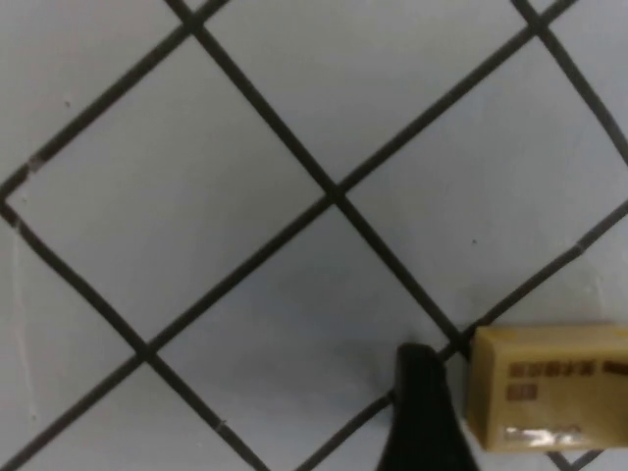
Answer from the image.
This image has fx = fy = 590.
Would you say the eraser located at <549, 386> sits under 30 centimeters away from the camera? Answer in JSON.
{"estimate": true}

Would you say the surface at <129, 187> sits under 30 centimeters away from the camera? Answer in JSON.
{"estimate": true}

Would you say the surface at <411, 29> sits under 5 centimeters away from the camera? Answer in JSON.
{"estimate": false}

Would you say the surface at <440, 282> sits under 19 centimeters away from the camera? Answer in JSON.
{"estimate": true}

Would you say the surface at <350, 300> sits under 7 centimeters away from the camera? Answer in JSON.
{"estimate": false}

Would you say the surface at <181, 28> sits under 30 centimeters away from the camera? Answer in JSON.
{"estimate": true}

